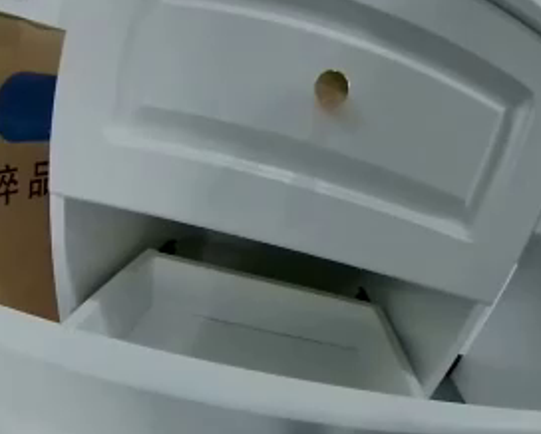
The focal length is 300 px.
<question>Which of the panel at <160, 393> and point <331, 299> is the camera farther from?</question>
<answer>Point <331, 299>, by depth.</answer>
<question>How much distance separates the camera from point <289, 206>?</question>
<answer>That's 21.1 centimeters.</answer>
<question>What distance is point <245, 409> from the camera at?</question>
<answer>9.3 centimeters or so.</answer>
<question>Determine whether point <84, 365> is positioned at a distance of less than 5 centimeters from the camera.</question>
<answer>No</answer>
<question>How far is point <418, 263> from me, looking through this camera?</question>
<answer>It's 21.3 centimeters away.</answer>
